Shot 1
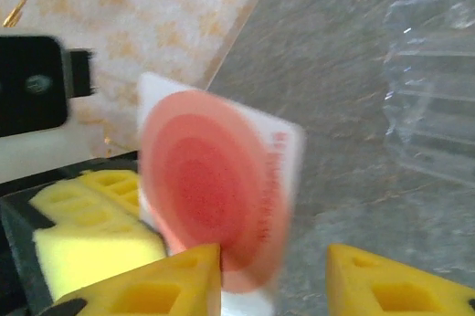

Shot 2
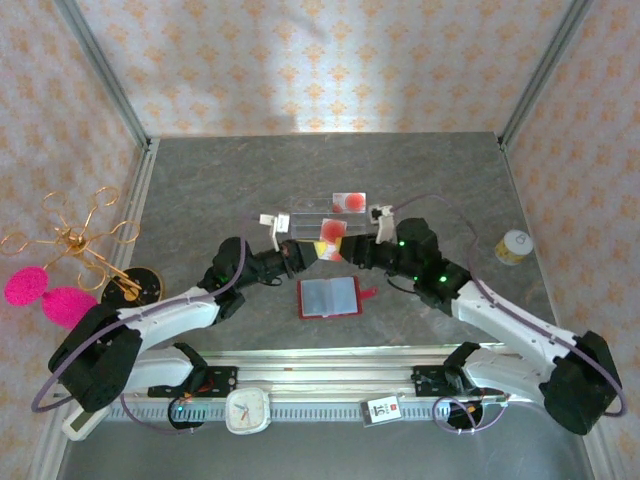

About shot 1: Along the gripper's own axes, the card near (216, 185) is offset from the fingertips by 0.015 m left, 0.021 m up and 0.005 m forward.
